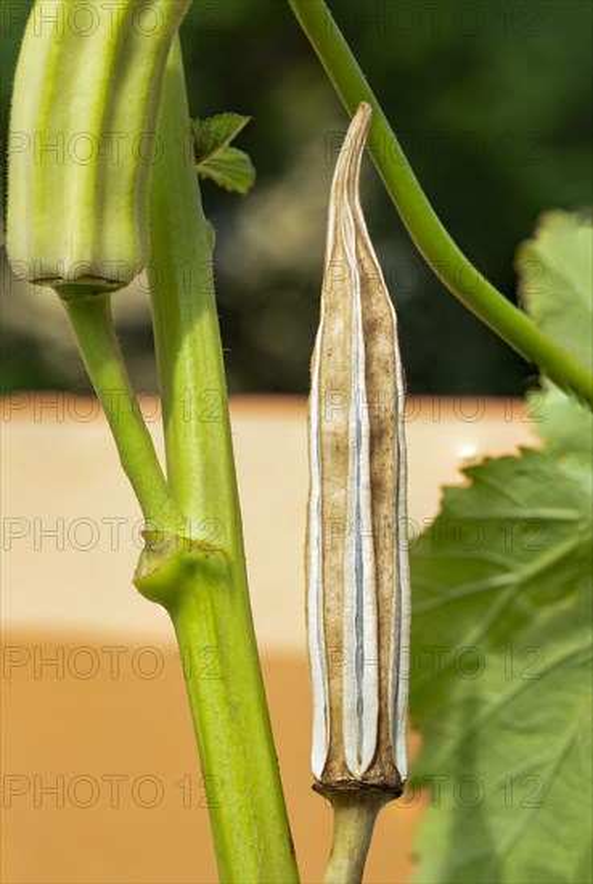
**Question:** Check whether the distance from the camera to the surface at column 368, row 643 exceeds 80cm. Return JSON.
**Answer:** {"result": false}

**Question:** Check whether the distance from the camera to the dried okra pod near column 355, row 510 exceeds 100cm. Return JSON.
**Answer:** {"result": false}

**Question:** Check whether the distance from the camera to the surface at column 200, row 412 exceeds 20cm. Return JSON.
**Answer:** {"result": true}

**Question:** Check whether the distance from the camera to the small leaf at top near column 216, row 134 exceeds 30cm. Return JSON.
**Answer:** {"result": true}

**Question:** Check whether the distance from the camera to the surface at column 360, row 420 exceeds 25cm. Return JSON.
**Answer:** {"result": true}

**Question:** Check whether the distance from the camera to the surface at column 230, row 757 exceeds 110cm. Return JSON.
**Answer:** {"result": false}

